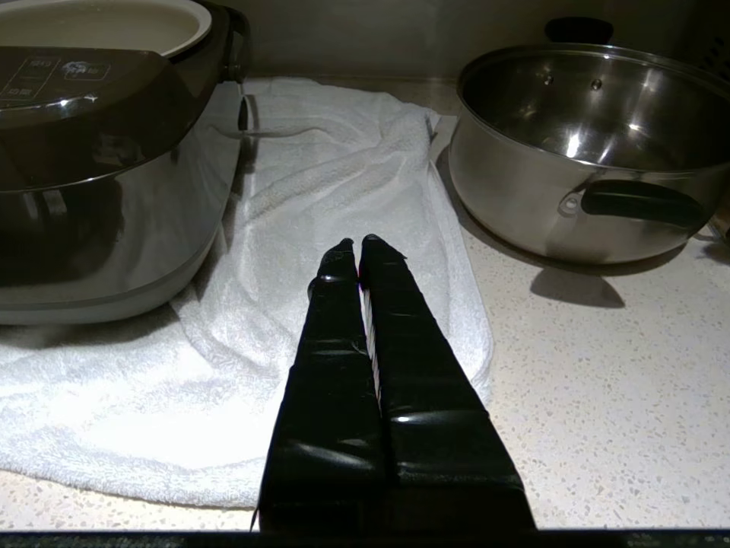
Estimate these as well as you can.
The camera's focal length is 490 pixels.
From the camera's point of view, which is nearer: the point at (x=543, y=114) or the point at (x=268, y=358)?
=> the point at (x=268, y=358)
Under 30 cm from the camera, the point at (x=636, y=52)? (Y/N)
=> N
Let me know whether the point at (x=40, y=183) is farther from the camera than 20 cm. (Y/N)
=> Y
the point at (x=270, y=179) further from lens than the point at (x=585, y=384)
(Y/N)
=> Y
